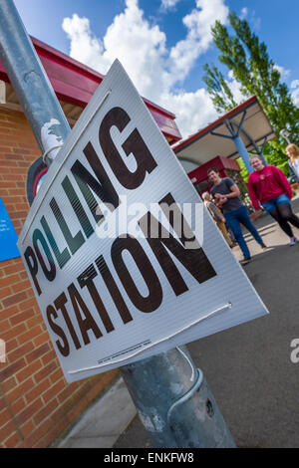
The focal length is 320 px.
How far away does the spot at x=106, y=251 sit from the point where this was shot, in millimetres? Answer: It's about 645 millimetres away.
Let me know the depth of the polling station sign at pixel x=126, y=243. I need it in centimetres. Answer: About 61.5 centimetres from the camera.
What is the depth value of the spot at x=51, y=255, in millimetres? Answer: It's roughly 757 millimetres from the lens.
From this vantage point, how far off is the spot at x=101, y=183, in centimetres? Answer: I'd estimate 63.2 centimetres.
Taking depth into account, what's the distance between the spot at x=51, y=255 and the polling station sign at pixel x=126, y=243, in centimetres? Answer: Roughly 23.6 centimetres in a straight line.
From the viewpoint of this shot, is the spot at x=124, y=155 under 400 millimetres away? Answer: Nope
